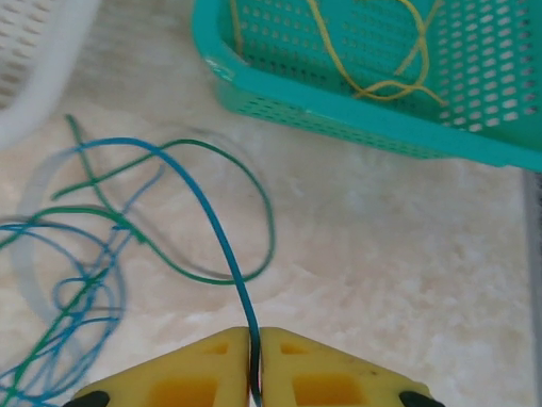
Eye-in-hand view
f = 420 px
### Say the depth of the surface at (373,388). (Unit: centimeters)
The camera sees the surface at (373,388) at a depth of 6.6 cm.

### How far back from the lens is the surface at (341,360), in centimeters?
The estimated depth of the surface at (341,360) from the camera is 7.5 cm.

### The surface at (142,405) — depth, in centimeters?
In this image, the depth of the surface at (142,405) is roughly 6.1 cm.

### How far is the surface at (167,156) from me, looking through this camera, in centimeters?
The distance from the camera to the surface at (167,156) is 28.6 cm.

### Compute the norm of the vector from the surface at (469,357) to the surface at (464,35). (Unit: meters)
Measured point to point, the surface at (469,357) and the surface at (464,35) are 0.270 m apart.

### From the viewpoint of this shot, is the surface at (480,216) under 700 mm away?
yep

